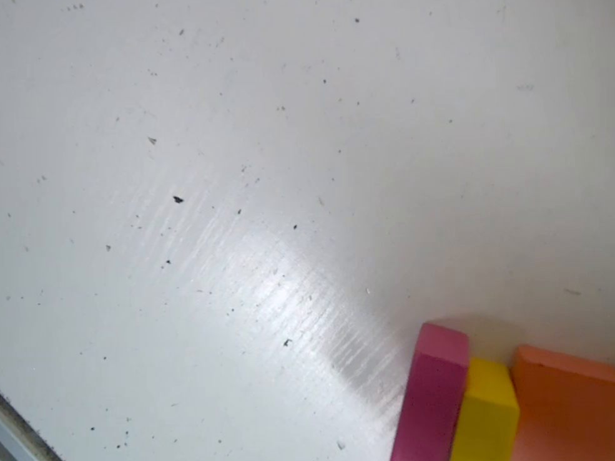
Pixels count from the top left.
How far away does pixel x=300, y=376 sit from the point where this was shot?

Around 14.7 centimeters.

what is distance of pixel x=44, y=393 to the camera

I'd say 18.4 centimeters.

depth of pixel x=95, y=148

Roughly 17.0 centimeters from the viewpoint.

Tell me the distance from the viewpoint to pixel x=195, y=362.

That's 16.0 centimeters.

Depth order question: does pixel x=536, y=291 come after pixel x=176, y=198 going away from the camera?

No

Guess how far pixel x=89, y=165 is from the lens.

The depth is 17.1 centimeters.

How far would I have to move to get from pixel x=536, y=291 to pixel x=195, y=362 in a straight line?

The distance is about 12.2 centimeters.

